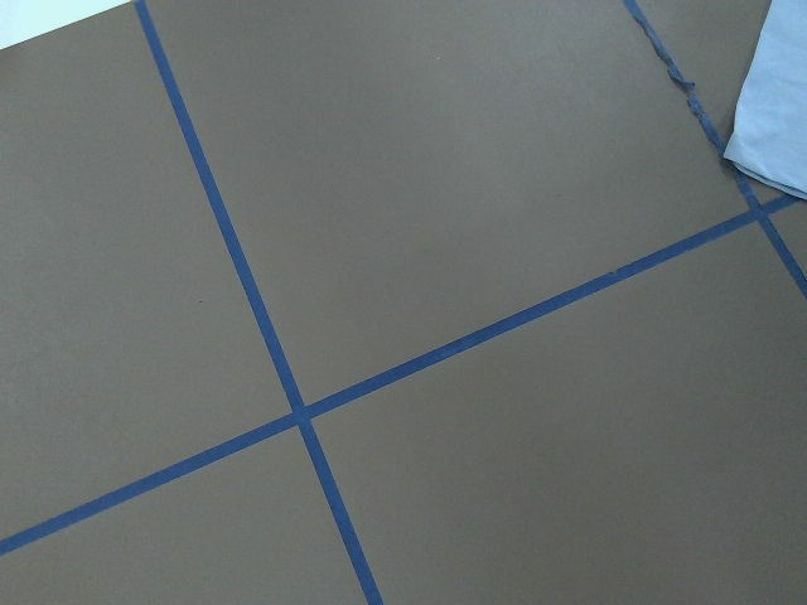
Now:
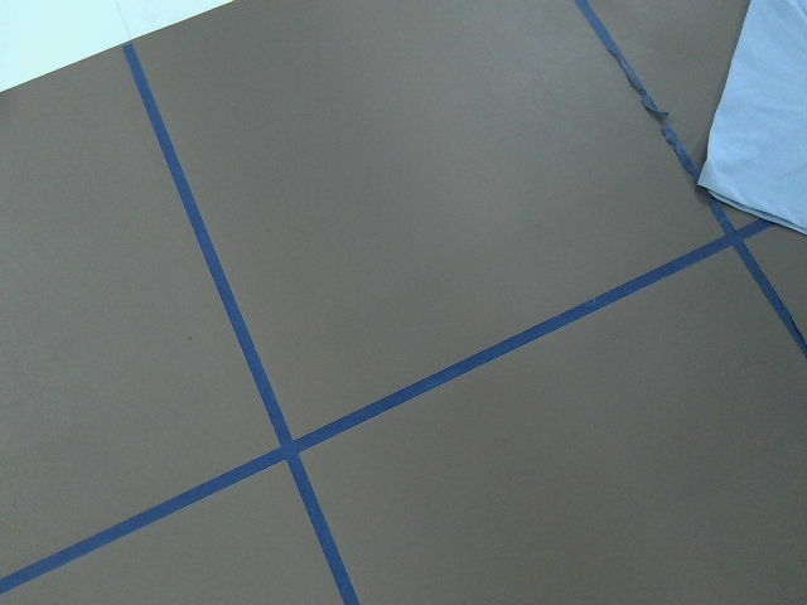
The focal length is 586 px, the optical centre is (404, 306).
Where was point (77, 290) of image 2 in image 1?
[86, 249]
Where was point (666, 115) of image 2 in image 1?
[692, 85]
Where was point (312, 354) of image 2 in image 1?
[325, 320]
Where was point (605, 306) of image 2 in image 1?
[625, 279]
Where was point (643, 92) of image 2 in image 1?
[670, 61]
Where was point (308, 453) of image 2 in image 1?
[320, 419]
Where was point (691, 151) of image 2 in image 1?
[717, 123]
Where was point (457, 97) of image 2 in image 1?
[478, 62]
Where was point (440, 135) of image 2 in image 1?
[460, 100]
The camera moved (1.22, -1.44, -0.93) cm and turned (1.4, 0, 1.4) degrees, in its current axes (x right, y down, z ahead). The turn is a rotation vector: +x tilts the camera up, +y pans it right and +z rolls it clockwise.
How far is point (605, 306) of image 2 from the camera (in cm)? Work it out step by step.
Same point in image 1: (625, 279)
Lens distortion: small
With the camera's turn undone = (625, 279) rotated by (-1.4, 0, -1.4) degrees = (624, 288)
Disparity in x = 624 − 605 = 19 px
Pixels from centre = 624 − 404 = 220 px
Depth = (focal length × move right − pixels from centre × move ahead) ÷ disparity = (586 × 1.22 − 220 × (-0.93)) ÷ 19 = (714.92 − (-204.6)) ÷ 19 = 919.52 ÷ 19 = 48.4 cm
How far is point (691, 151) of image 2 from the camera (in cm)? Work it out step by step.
Same point in image 1: (717, 123)
Lens distortion: small
With the camera's turn undone = (717, 123) rotated by (-1.4, 0, -1.4) degrees = (710, 131)
Disparity in y = 131 − 151 = -20 px
Pixels from centre = 131 − 306 = -175 px
Depth = (focal length × move down − pixels from centre × move ahead) ÷ disparity = (586 × (-1.44) − (-175) × (-0.93)) ÷ (-20) = (-843.84 − 162.75) ÷ (-20) = -1006.59 ÷ (-20) = 50.3 cm
